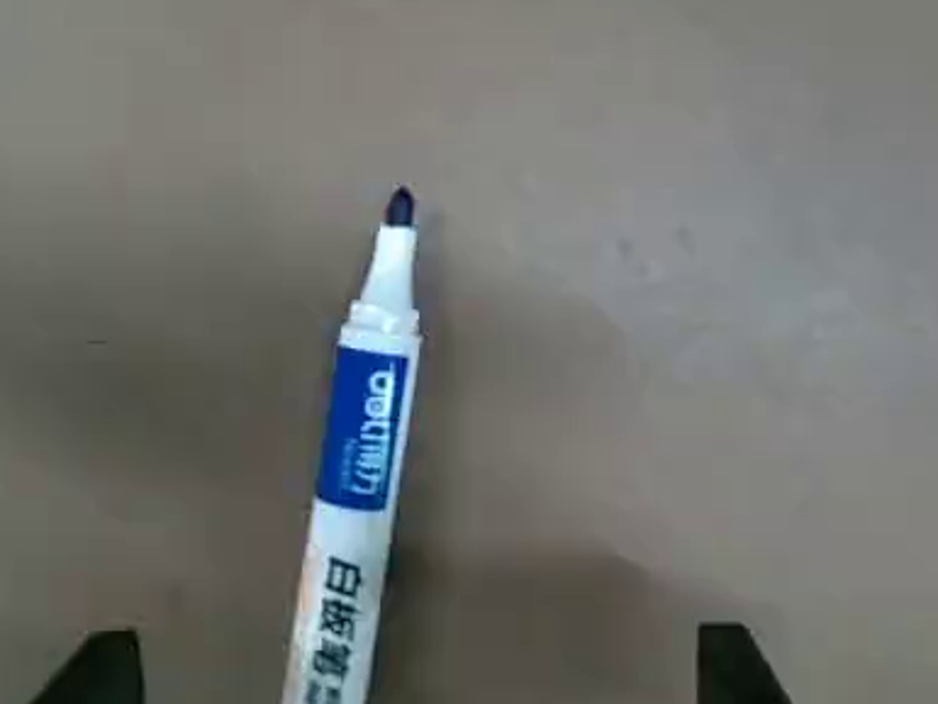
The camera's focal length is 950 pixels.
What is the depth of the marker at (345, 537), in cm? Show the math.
True size ≈ 1.5 cm
Edges: (308, 532), (390, 545)
Size in the image = √((390 − 308)² + (545 − 532)²) = 83 px
Distance = focal length × true size / size in the image = 950 × 1.5 / 83 = 17.2 cm
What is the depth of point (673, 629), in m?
0.18
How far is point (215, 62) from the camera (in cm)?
18.1
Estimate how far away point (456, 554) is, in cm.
18.0
